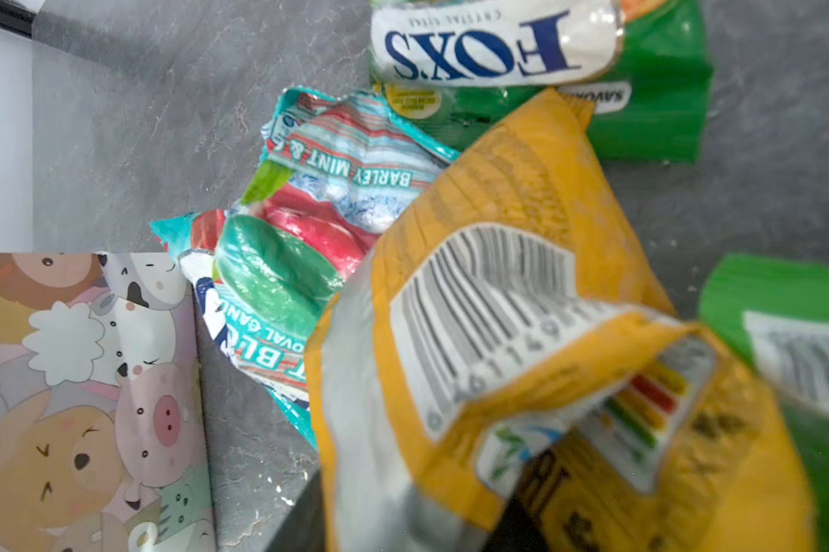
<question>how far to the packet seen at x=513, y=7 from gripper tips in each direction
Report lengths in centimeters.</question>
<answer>2.9 to the right, 9.9 up, 6.4 forward</answer>
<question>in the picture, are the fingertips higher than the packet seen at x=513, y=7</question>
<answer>no</answer>
